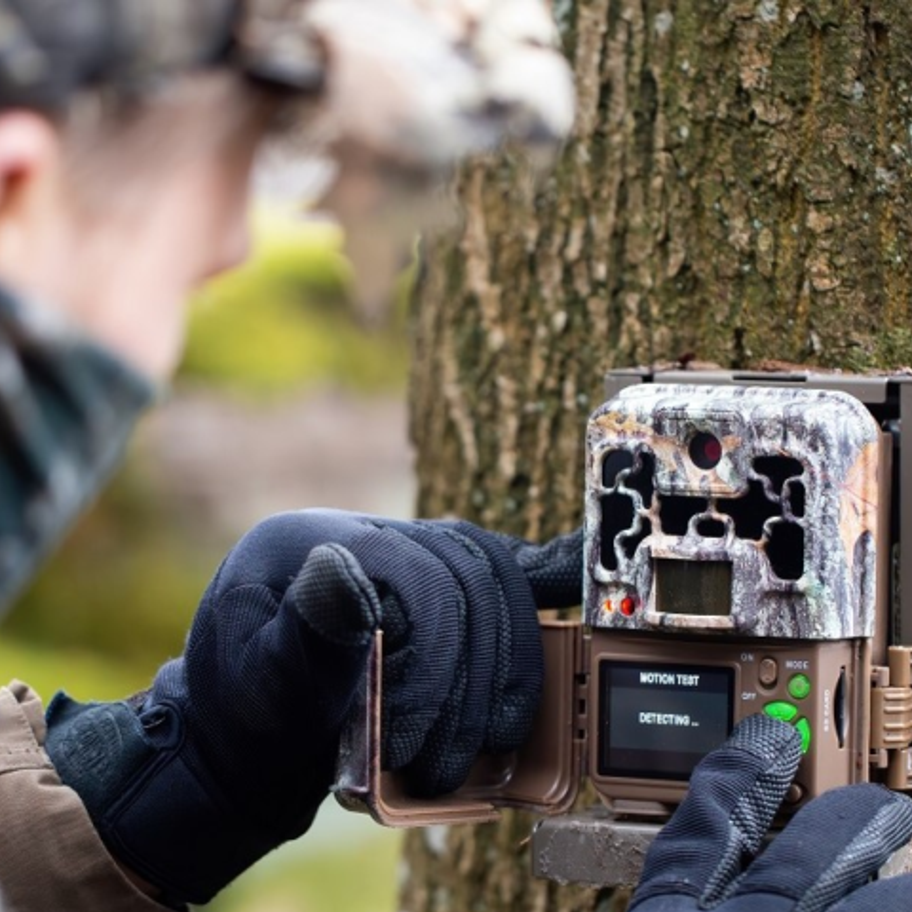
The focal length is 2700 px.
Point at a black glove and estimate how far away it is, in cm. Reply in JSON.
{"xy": [308, 683], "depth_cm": 95.8}
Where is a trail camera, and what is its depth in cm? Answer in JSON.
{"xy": [749, 603], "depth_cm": 92.0}
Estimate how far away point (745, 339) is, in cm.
107.7
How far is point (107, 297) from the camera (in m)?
0.75
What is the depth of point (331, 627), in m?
0.93
